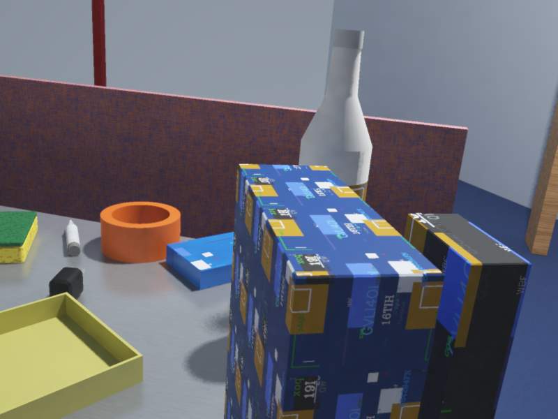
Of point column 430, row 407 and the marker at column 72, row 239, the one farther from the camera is the marker at column 72, row 239.
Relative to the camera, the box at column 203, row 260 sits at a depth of 66 cm.
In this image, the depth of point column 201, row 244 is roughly 71 cm.
